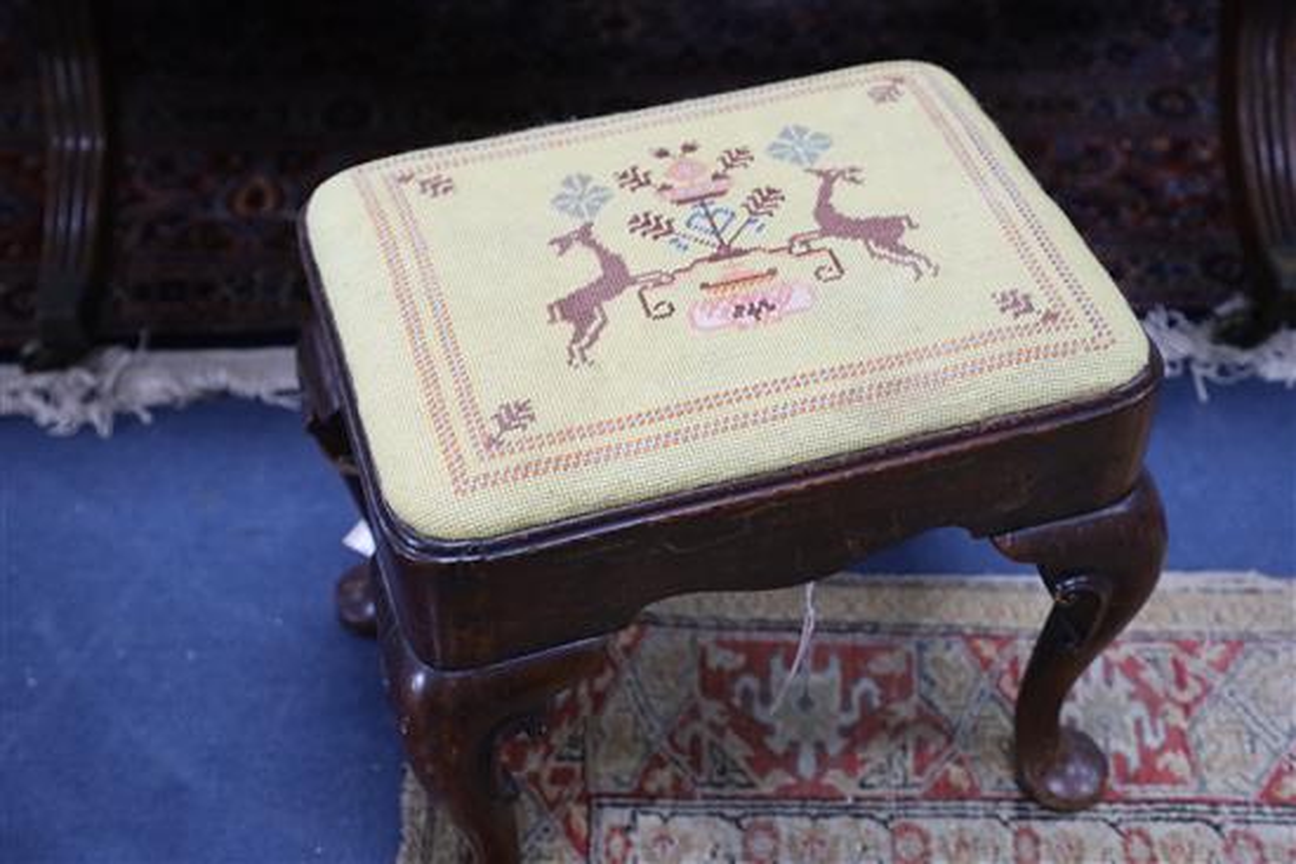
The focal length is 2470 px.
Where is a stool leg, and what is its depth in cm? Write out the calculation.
Position in the image: (1080, 632)
Opposite edges: (1042, 803), (1146, 474)
Size in the image = sqrt((1146 - 1042)^2 + (803 - 474)^2) = 345 px
Physical size: about 23.0 cm
Distance from the camera = focal length * physical size / size in the image = 2470 * 23.0 / 345 = 164.7 cm
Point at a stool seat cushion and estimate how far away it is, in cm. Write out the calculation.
Position in the image: (701, 295)
Opposite edges: (340, 344), (1089, 253)
Size in the image = sqrt((1089 - 340)^2 + (344 - 253)^2) = 755 px
Physical size: about 47.1 cm
Distance from the camera = focal length * physical size / size in the image = 2470 * 47.1 / 755 = 154.1 cm
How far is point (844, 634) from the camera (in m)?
1.954
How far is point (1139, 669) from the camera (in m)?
1.926
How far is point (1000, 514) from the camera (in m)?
1.562
